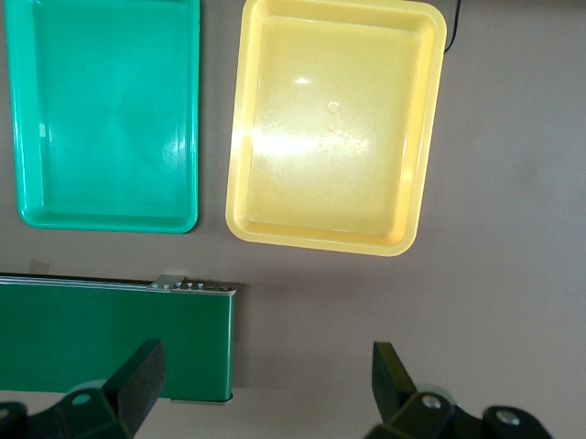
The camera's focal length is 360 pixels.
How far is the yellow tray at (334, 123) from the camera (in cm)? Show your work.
Physical span ≈ 26.3 cm
Edges: (235, 112), (432, 132)
Apparent span = √((432 - 235)² + (132 - 112)²) = 198 px
Distance = focal length · physical span / apparent span = 360 · 26.3 / 198 = 47.8 cm
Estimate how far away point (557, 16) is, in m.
0.48
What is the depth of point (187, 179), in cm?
50.7
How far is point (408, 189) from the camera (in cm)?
49.2
